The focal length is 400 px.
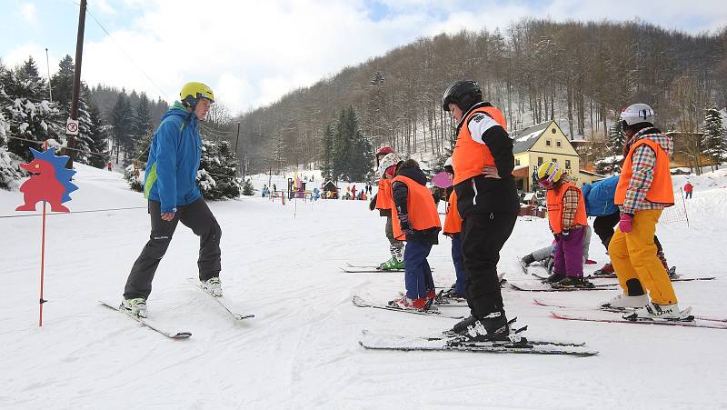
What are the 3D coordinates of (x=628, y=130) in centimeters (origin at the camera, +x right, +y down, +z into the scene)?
(250, -70, 379)

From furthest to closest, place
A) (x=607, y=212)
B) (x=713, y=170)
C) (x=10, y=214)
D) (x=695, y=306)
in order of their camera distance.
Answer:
1. (x=713, y=170)
2. (x=10, y=214)
3. (x=607, y=212)
4. (x=695, y=306)

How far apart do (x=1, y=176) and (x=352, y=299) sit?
12.0m

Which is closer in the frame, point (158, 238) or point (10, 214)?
point (158, 238)

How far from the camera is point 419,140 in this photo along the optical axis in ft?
258

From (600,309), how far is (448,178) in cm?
323

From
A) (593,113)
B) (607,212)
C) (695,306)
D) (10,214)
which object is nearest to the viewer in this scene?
(695,306)

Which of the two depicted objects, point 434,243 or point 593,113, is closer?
point 434,243

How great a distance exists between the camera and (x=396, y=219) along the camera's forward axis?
4434 millimetres

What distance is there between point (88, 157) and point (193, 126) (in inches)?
2060

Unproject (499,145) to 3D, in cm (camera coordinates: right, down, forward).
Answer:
(91, -40, 269)

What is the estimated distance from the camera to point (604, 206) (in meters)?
5.23

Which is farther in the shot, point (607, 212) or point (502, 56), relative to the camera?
point (502, 56)

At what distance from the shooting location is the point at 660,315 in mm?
3340

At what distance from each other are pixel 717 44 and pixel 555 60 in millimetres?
37430

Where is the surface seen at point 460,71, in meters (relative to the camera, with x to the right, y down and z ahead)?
(18.58, -25.65, 76.88)

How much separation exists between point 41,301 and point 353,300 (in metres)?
2.67

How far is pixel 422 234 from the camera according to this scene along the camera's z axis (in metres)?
3.98

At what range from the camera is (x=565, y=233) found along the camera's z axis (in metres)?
5.30

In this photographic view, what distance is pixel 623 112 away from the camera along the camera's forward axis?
3844mm

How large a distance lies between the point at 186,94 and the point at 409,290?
2847 mm

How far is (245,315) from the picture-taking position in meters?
3.40

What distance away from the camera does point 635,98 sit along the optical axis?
66562 mm
